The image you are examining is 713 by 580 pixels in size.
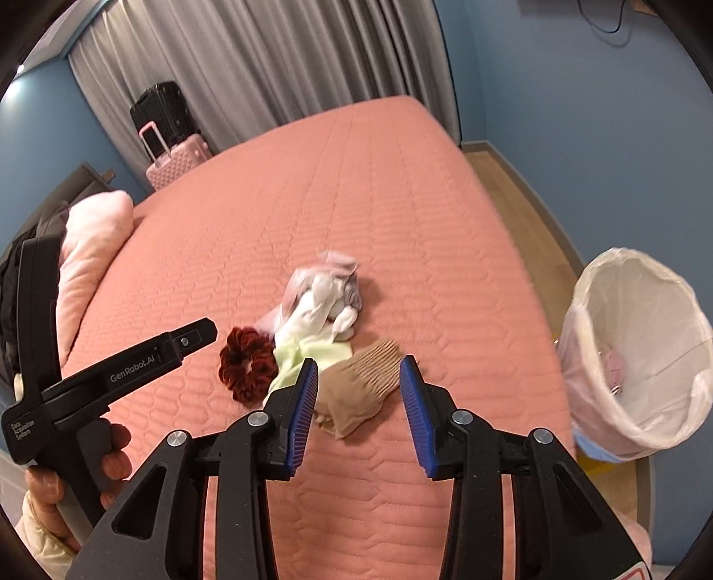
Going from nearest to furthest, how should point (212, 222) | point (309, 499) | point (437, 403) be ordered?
point (437, 403) < point (309, 499) < point (212, 222)

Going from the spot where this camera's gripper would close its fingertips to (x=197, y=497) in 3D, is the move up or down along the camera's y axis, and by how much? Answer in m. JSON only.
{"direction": "down", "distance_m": 0.023}

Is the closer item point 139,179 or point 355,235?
point 355,235

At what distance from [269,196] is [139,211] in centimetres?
120.3

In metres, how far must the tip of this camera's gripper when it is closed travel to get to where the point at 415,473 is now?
0.113

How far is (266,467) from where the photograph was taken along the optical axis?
0.067 metres

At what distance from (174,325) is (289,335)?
0.815ft

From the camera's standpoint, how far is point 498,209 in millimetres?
1047

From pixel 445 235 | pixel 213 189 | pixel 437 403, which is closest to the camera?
pixel 437 403

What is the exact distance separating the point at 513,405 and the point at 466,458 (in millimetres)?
161

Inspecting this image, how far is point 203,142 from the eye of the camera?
135.4cm

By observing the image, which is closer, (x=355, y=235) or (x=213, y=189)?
(x=355, y=235)

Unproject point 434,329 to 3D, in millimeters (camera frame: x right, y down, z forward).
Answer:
(71, 27, 249)

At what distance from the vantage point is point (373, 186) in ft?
1.424

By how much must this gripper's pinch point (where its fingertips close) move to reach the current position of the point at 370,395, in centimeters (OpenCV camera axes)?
(0.8, 3.7, 7.4)

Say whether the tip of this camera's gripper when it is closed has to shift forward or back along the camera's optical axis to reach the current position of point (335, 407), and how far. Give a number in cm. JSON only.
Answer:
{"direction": "forward", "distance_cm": 6.3}

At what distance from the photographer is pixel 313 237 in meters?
0.387

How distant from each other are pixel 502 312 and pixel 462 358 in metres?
0.064

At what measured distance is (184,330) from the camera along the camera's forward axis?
0.139 meters

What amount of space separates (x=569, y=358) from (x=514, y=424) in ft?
0.342

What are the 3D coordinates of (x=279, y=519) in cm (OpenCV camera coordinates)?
(-6.6, 18.5, 17.1)

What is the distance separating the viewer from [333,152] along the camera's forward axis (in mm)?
592

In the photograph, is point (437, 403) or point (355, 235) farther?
point (355, 235)

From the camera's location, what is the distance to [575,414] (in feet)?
0.564

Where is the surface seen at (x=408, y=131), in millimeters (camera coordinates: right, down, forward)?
(122, -409, 572)

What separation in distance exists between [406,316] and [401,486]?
15.6 cm

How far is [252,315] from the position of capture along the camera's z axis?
1.071 ft
